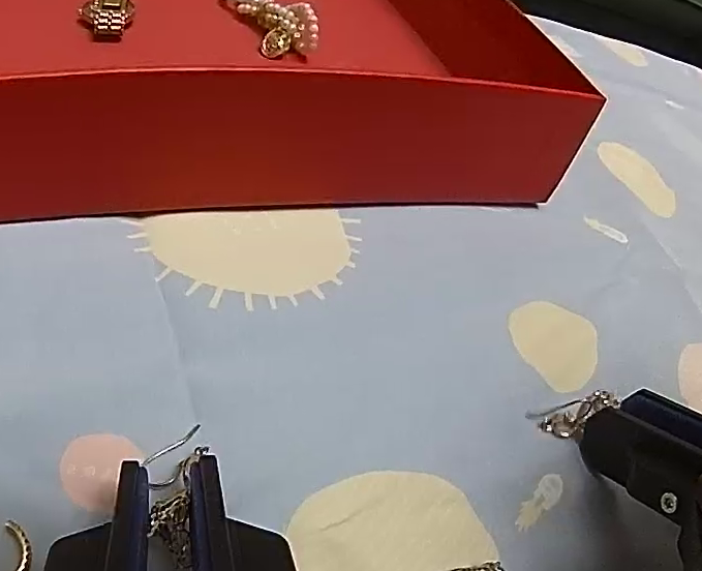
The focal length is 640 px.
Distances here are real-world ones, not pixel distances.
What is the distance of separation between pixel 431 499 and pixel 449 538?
0.011 meters

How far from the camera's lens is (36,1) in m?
0.239

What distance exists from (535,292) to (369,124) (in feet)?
0.253

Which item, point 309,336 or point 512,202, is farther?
point 512,202

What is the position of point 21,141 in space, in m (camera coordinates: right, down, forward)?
(-0.078, -0.037, 0.138)

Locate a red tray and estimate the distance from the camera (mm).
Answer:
(191, 137), 158 mm

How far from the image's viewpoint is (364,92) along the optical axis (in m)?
0.165

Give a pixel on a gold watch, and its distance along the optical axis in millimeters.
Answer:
[109,12], 226 millimeters

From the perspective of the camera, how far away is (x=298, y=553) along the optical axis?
0.423 ft

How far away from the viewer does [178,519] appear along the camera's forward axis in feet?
0.398

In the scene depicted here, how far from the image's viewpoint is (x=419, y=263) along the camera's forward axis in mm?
196

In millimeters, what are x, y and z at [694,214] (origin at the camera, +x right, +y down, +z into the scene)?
(170, -35, 280)

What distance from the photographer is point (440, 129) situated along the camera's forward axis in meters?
0.185

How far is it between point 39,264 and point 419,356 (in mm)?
105

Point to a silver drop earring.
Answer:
[171, 524]

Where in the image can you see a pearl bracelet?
(274, 20)

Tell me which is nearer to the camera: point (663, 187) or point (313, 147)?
point (313, 147)

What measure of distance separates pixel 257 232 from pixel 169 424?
0.218ft

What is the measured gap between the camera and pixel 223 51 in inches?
9.57

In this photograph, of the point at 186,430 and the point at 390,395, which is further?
the point at 390,395

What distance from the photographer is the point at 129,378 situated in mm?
143
